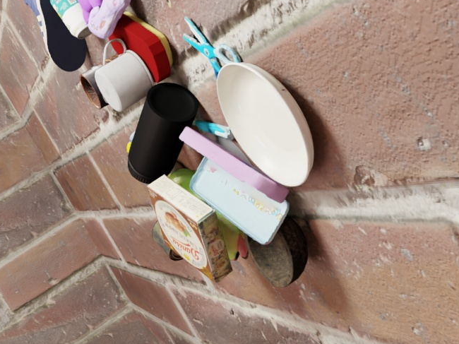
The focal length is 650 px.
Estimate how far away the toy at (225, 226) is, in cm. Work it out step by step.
Endpoints: (178, 168), (246, 258)
True span ≈ 20.4 cm
Span in pixels = √((246 - 178)² + (258 - 168)²) = 113 px
Distance from the camera = focal length × true span / span in pixels = 650 × 20.4 / 113 = 117.3 cm
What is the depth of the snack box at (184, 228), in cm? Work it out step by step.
Endpoints: (147, 184), (230, 272)
True span ≈ 20.2 cm
Span in pixels = √((230 - 147)² + (272 - 184)²) = 121 px
Distance from the camera = focal length × true span / span in pixels = 650 × 20.2 / 121 = 108.5 cm
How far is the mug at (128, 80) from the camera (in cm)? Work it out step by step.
Endpoints: (102, 97), (147, 67)
True span ≈ 9.1 cm
Span in pixels = √((147 - 102)² + (97 - 67)²) = 54 px
Distance from the camera = focal length × true span / span in pixels = 650 × 9.1 / 54 = 109.5 cm
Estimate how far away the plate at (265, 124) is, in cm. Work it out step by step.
Endpoints: (223, 65), (304, 182)
True span ≈ 18.6 cm
Span in pixels = √((304 - 223)² + (182 - 65)²) = 142 px
Distance from the camera = focal length × true span / span in pixels = 650 × 18.6 / 142 = 85.1 cm
